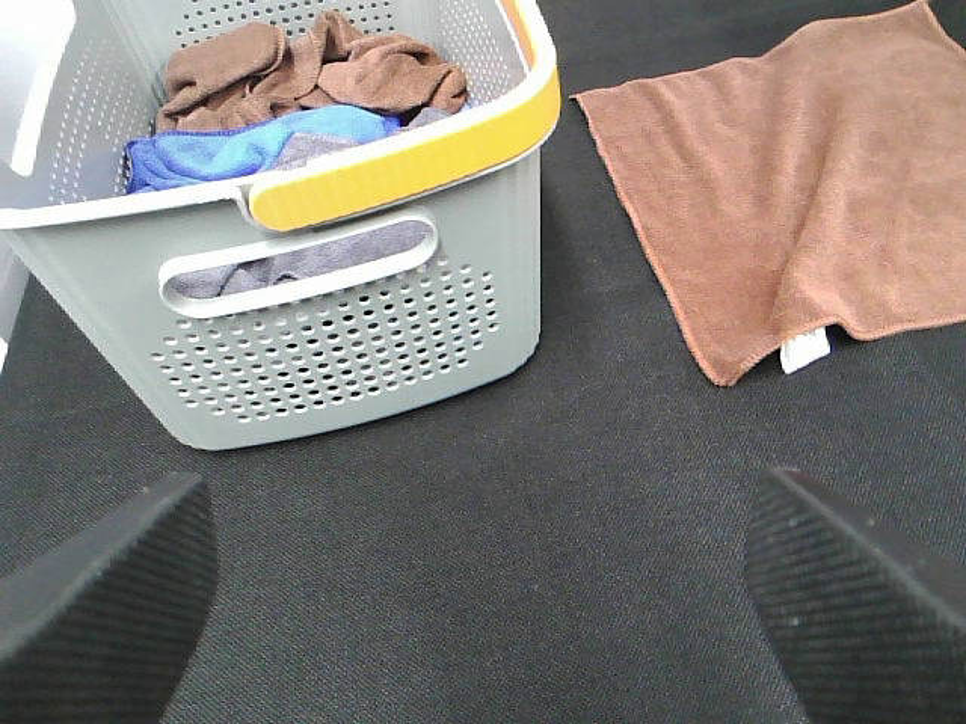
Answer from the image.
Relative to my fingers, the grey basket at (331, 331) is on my left.
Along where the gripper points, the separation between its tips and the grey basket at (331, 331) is 24.1 cm.
